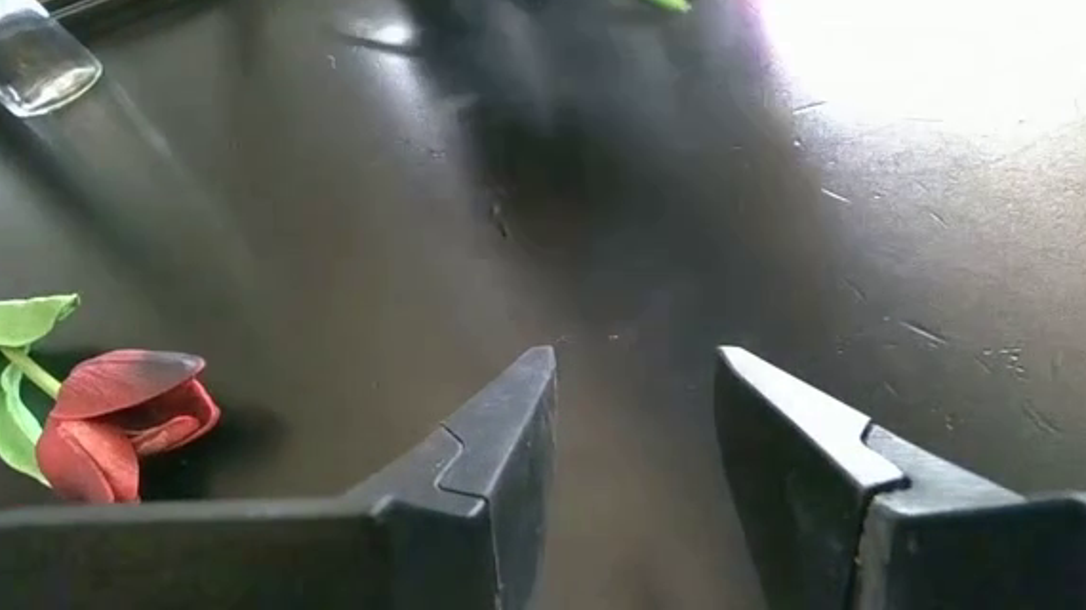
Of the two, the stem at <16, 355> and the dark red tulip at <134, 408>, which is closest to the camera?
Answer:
The dark red tulip is the nearer one.
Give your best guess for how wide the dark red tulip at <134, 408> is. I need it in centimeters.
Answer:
Around 3.5 cm across.
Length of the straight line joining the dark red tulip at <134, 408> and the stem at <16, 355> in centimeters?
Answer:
It's about 7.9 cm.
